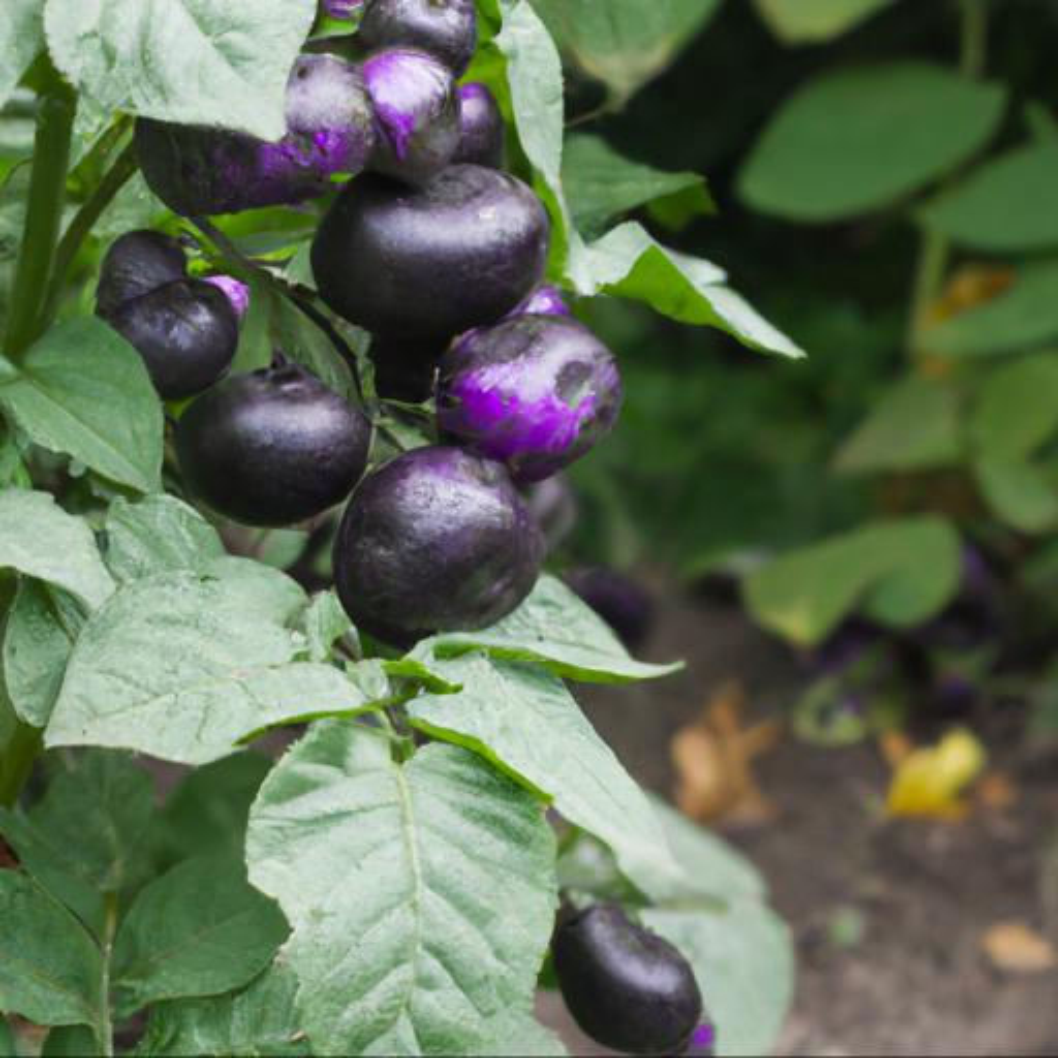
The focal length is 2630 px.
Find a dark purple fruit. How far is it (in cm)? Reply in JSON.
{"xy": [261, 162], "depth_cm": 63.5}
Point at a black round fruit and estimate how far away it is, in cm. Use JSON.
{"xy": [430, 253], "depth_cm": 64.1}
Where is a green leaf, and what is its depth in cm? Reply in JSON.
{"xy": [195, 666], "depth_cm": 61.1}
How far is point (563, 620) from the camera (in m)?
0.731
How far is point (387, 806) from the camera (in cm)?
60.8
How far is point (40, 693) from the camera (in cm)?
63.7
